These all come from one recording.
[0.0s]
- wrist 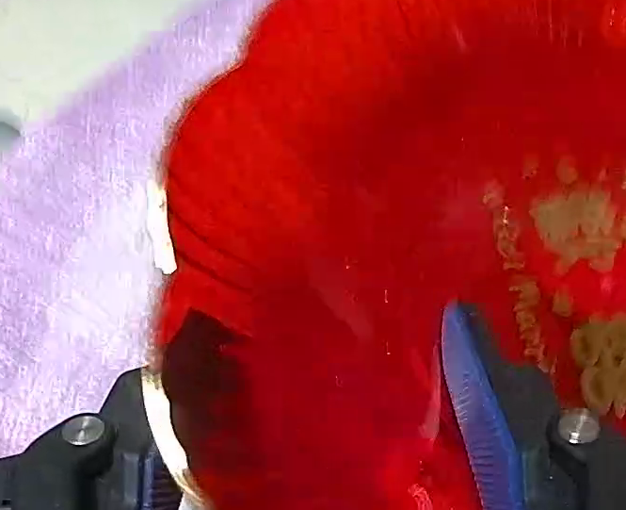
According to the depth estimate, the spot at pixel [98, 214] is 0.156 m from the camera.
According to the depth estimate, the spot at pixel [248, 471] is 0.087 m from the camera.
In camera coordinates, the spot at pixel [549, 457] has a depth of 0.076 m.
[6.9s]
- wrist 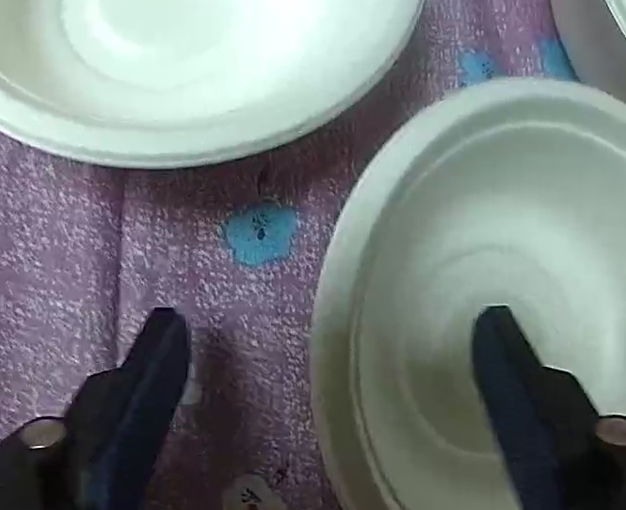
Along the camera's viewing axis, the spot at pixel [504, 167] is 0.144 m out.
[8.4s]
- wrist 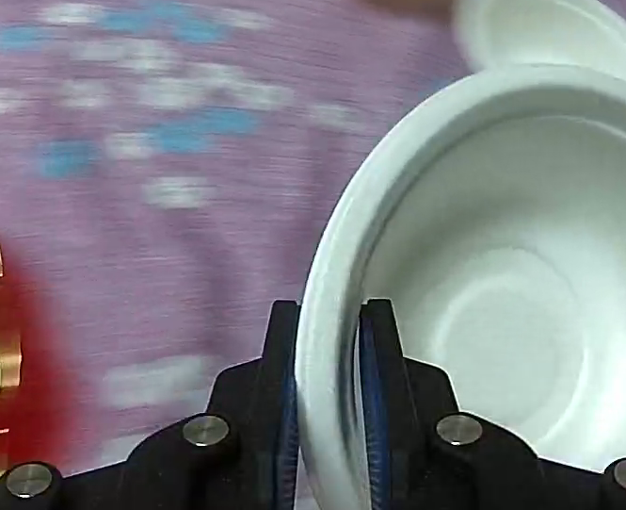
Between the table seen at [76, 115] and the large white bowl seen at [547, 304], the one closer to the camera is the large white bowl.
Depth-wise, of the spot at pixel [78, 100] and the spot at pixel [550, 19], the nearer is the spot at pixel [78, 100].
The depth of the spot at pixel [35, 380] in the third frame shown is 0.200 m.
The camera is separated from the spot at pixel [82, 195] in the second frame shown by 0.141 m.
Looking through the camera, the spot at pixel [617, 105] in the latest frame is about 0.132 m away.
